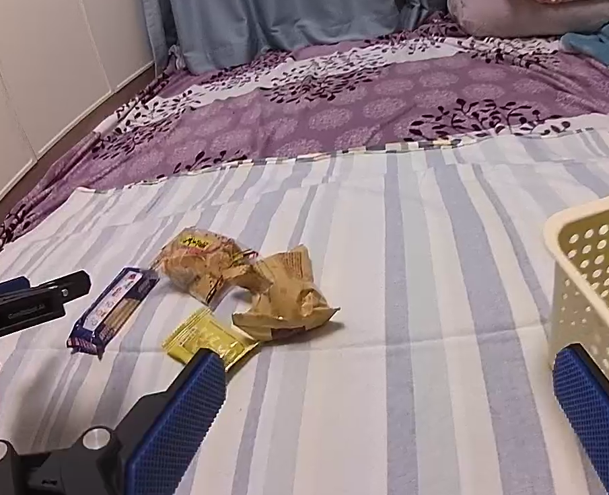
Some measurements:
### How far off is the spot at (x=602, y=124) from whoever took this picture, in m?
0.594 meters

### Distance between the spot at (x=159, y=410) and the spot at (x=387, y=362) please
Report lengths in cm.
21.2 centimeters

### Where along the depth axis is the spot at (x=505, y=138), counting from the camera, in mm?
616 millimeters

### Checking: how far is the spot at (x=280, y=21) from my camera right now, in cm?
138.8 centimeters

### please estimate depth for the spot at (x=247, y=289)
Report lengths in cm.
37.5 centimeters

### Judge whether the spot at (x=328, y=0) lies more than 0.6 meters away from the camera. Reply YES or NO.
YES

